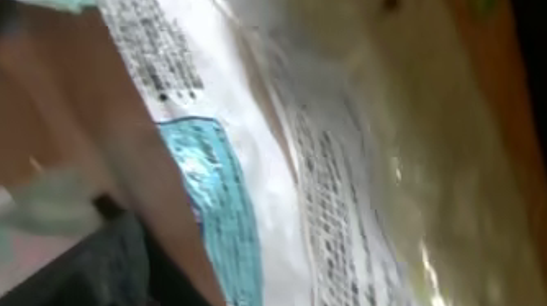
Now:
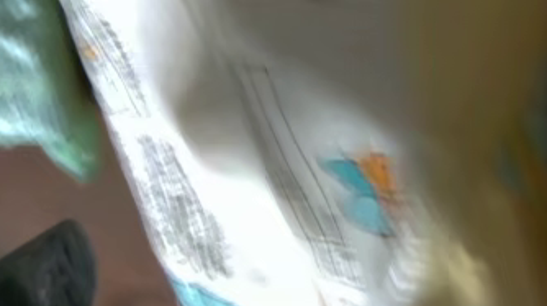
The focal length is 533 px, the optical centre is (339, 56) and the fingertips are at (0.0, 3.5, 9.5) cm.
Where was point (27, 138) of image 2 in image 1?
out of view
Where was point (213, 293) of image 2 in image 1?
[198, 115]
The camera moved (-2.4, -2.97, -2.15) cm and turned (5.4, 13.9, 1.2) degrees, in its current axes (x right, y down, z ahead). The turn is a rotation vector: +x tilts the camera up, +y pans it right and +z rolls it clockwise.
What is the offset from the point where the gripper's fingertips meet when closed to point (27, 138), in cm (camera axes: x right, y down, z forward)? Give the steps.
In image 1: out of view, so can't triangulate
Estimated depth ≈ 17.6 cm
Right of the camera = (x - centre x) × depth / focal length = (27 - 339) × 17.6 / 533 = -10.3 cm
Down from the camera = (y - centre y) × depth / focal length = (138 - 56) × 17.6 / 533 = 2.7 cm
Offset = (right, down, depth) - fingertips = (-10.3, 2.7, 17.6) - (0.0, 3.5, 9.5) = (-10.3, -0.8, 8.1) cm
Between the fingers? no
